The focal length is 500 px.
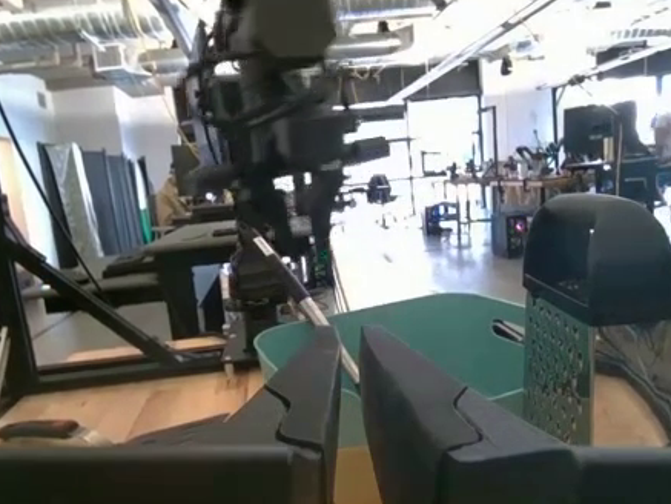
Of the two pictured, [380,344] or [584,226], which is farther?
[584,226]

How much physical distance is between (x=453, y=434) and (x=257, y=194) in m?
0.375

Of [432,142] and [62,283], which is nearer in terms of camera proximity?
[62,283]

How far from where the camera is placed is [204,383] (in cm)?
68.0

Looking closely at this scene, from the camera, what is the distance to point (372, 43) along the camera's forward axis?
17.580 feet

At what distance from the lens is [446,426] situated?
2.57 inches

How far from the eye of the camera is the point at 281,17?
33.8 centimetres

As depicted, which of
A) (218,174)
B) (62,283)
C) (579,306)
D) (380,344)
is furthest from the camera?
(62,283)

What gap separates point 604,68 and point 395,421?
6.372 m

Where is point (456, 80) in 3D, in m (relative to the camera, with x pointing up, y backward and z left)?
(1.926, -5.668, -1.355)

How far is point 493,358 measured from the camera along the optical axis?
0.554 meters

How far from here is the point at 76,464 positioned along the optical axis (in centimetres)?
3.3

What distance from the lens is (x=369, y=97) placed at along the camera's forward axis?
5.621 metres

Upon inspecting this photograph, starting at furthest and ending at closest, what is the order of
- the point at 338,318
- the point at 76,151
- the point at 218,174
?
1. the point at 76,151
2. the point at 338,318
3. the point at 218,174

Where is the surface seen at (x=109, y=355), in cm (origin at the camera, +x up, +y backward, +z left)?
(-16.5, -76.7, 36.1)

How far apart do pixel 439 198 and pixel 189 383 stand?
5.164 meters

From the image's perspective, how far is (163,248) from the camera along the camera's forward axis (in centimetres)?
119.0

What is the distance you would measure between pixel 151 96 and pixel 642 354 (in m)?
5.935

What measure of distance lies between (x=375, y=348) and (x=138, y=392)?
664 mm

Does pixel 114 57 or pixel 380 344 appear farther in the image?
pixel 114 57

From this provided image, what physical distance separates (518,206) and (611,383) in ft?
16.335

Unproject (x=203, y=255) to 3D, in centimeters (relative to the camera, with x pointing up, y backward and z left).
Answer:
(-0.9, -117.4, 31.8)

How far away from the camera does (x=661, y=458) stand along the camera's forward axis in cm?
3.6
